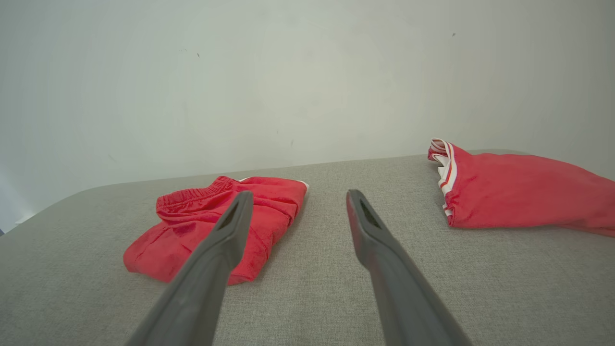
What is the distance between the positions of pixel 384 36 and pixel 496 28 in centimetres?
22.6

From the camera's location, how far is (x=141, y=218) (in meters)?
0.362

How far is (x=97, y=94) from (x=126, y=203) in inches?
17.28

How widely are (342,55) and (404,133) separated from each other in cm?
23.7

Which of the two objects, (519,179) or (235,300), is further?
(519,179)

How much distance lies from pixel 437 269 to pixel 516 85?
0.540 m

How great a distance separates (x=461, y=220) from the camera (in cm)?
24.4

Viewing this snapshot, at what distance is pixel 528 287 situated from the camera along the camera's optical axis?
0.618ft

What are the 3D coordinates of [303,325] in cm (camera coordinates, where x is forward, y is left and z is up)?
(19.1, 0.3, -11.1)

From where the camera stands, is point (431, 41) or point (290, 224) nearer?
point (290, 224)

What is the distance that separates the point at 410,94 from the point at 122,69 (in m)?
0.728

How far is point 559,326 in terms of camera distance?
160 mm

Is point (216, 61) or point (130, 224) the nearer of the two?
point (130, 224)

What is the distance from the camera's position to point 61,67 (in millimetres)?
602

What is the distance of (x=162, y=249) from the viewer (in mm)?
243

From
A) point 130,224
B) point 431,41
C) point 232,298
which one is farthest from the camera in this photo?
point 431,41

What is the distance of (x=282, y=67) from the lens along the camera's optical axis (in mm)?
543

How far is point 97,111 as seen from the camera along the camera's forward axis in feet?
2.137

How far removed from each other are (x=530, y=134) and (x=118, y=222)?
87.6cm

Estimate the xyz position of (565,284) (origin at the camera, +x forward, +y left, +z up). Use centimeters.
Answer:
(18.4, -21.8, -8.0)

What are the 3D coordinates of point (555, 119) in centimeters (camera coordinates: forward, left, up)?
(51.6, -57.8, 16.6)

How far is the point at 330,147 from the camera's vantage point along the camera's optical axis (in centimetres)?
61.8

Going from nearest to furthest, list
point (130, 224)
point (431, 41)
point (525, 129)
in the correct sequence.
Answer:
point (130, 224), point (431, 41), point (525, 129)
